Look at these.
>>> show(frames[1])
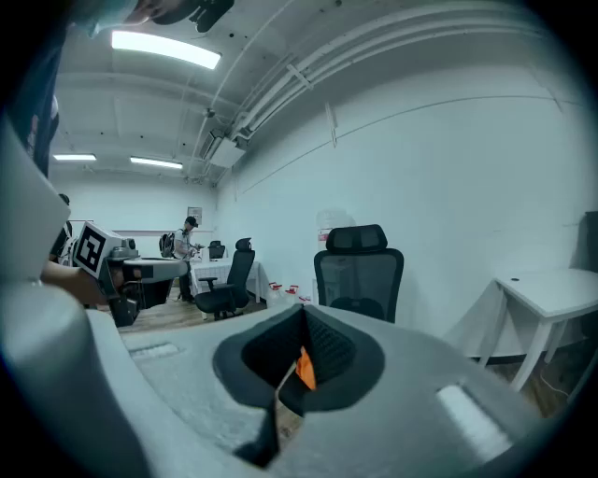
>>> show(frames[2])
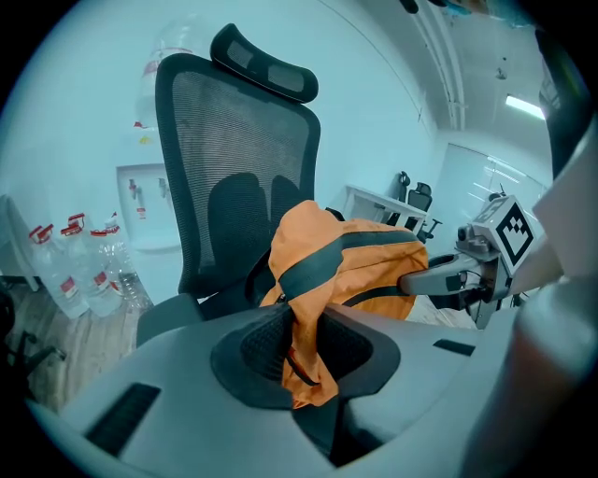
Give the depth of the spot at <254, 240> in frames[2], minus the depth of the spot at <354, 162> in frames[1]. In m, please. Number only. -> -0.88
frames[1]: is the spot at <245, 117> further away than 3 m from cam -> Nope.
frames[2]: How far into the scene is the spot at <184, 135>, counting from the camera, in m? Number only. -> 0.19
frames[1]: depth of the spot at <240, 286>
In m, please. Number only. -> 1.54
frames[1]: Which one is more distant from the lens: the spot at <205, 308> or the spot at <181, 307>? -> spot at <181, 307>
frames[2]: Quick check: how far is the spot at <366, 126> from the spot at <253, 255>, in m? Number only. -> 1.41
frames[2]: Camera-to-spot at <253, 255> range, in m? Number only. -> 0.39
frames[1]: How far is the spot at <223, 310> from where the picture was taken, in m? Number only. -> 1.30
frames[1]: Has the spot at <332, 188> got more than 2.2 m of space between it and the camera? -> Nope.
